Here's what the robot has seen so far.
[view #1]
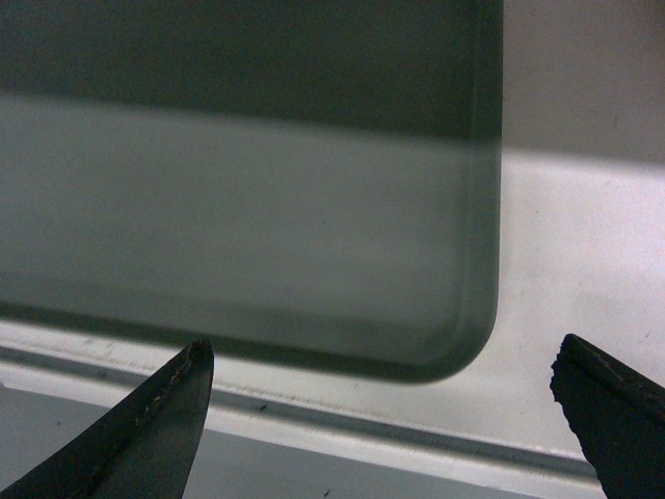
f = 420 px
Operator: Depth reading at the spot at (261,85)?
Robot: 8.4in
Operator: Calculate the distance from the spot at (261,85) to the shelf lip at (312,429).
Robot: 6.5in
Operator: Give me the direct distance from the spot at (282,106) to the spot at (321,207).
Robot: 2.4in
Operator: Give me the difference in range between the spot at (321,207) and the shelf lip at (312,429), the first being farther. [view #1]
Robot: 1.0in
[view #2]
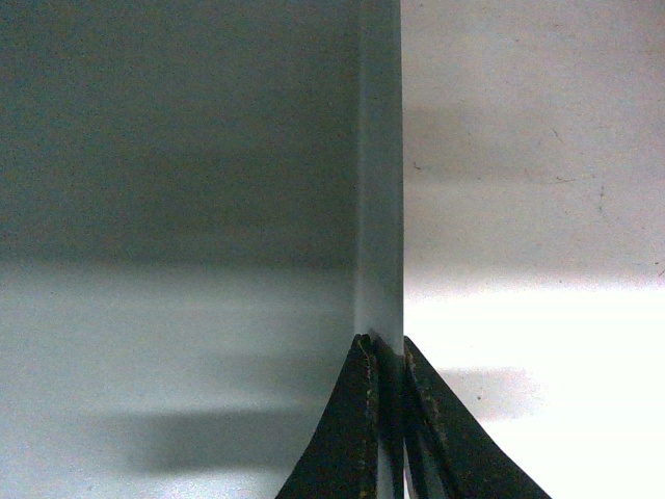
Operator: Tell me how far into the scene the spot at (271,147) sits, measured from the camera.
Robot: 4.9in
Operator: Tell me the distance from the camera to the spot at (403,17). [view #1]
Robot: 8.7in
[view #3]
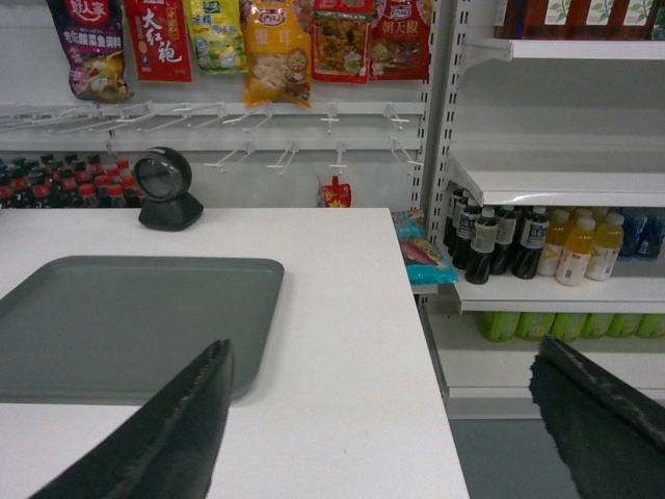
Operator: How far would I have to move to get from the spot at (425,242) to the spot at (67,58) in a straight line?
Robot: 40.9in
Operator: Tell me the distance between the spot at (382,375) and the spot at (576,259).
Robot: 32.7in
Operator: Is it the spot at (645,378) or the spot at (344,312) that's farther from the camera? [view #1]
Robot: the spot at (344,312)
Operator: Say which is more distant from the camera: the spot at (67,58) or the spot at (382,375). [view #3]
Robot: the spot at (67,58)
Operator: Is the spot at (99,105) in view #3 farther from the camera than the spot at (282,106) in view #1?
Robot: yep
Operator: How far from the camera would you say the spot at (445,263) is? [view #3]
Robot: 41.0in
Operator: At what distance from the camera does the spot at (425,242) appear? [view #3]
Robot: 43.7in
